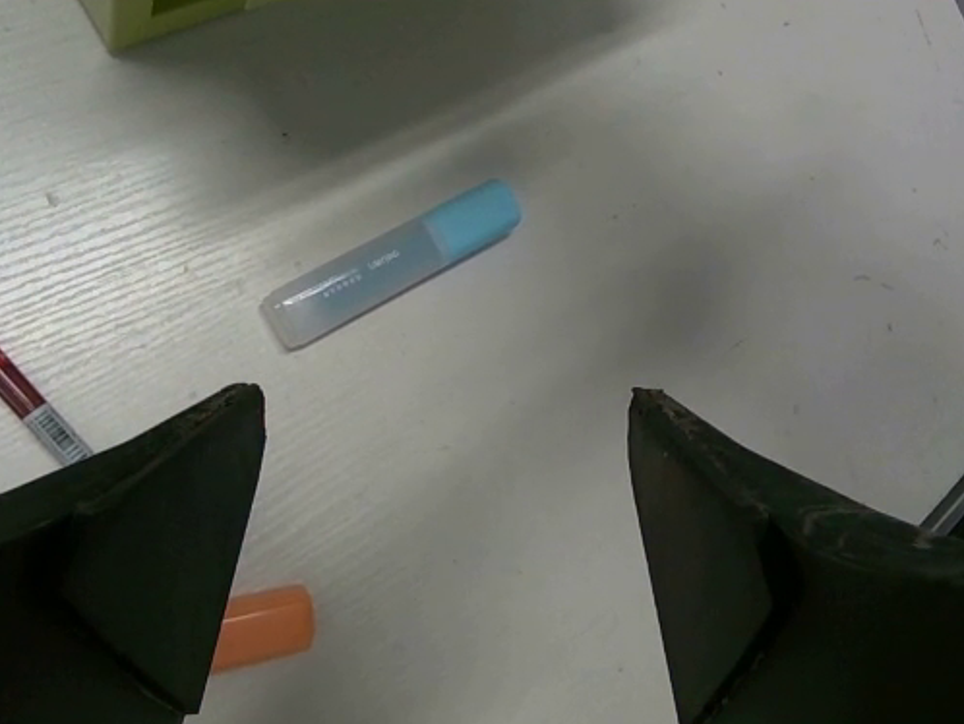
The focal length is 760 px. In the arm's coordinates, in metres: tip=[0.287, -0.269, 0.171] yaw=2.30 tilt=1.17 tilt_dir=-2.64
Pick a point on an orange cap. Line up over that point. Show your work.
Orange cap: at (262, 626)
Spot straight below the gripper: (261, 446)
Gap right in the picture ≈ 0.002 m
Gap up in the picture ≈ -0.062 m
Picture right, in the arm's axes = (cos(yaw), sin(yaw)) = (cos(2.30), sin(2.30)) = (-0.666, 0.746)
Picture up, in the arm's axes = (-sin(yaw), cos(yaw)) = (-0.746, -0.666)
Move = gap right × picture right + gap up × picture up = 0.002 × (-0.666, 0.746) + (-0.062) × (-0.746, -0.666) = (0.045, 0.043) m
Goal = tip + move = (0.287, -0.269) + (0.045, 0.043) = (0.332, -0.226) m
Length of the move = √(0.045² + 0.043²) = 0.062 m
Lined up before the move (within 0.02 m)? 0.062 ≥ 0.02, so no
